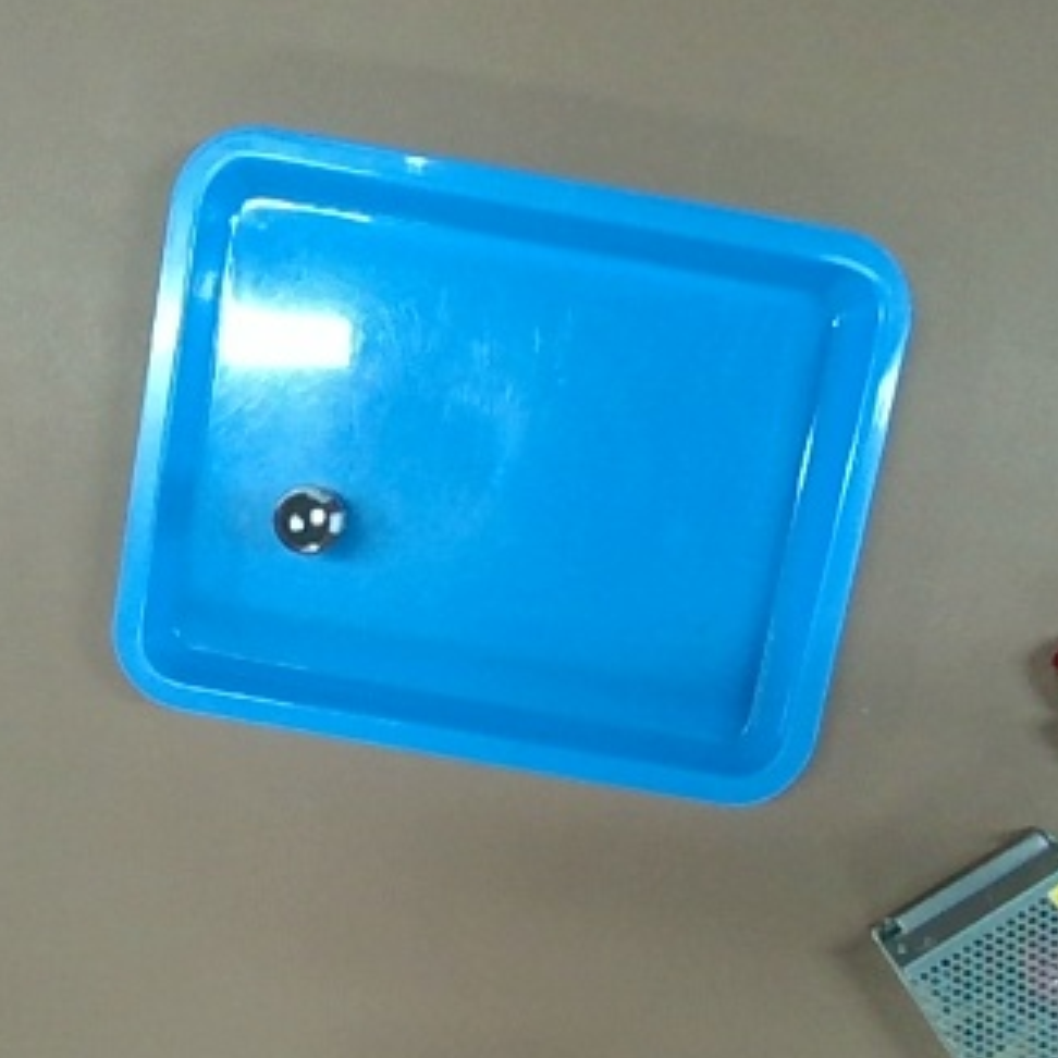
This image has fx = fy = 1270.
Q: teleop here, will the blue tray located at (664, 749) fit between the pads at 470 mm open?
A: Yes.
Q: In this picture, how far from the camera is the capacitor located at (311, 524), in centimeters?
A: It's roughly 56.0 cm from the lens.
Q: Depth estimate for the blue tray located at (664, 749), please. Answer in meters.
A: It's roughly 0.610 m from the lens.
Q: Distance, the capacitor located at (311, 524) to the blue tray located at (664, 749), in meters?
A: Approximately 0.201 m.
